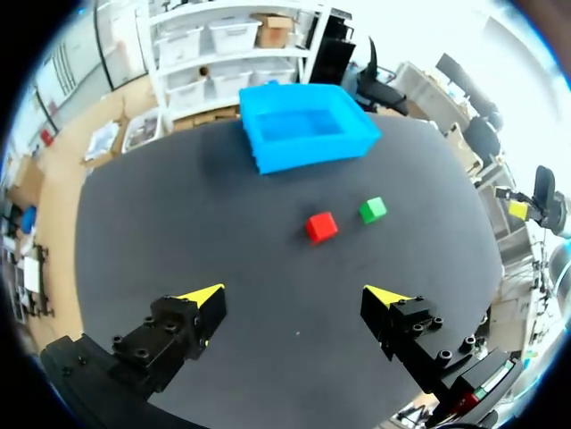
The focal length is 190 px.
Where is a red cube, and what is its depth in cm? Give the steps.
Location: (320, 226)
Endpoints: (316, 214), (326, 239)
Size in pixels = √((326 − 316)² + (239 − 214)²) = 27 px
True size ≈ 3.6 cm
Distance from the camera = focal length × true size ÷ size in pixels = 190 × 3.6 ÷ 27 = 25.3 cm
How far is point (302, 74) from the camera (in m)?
1.193
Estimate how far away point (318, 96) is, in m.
0.351
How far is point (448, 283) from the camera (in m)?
0.288
